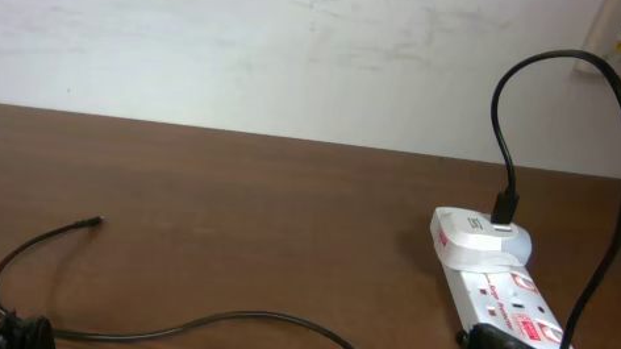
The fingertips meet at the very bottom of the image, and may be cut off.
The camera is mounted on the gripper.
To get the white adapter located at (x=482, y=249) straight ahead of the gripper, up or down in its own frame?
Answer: down
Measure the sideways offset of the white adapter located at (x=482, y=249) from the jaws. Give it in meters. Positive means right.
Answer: 0.172
